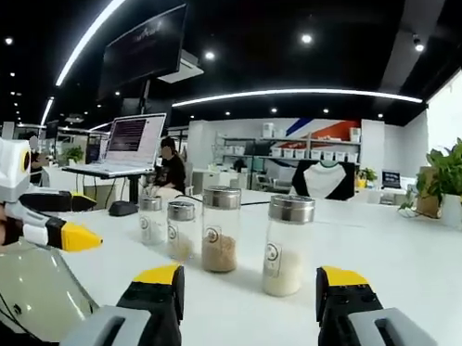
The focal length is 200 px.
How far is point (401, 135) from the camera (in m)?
4.050
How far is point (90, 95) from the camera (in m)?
3.430
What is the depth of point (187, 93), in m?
4.685
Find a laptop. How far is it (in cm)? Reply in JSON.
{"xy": [134, 141], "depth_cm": 76.4}
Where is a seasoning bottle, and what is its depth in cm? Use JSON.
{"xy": [181, 211], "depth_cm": 28.5}
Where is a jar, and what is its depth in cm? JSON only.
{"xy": [220, 199], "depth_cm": 25.4}
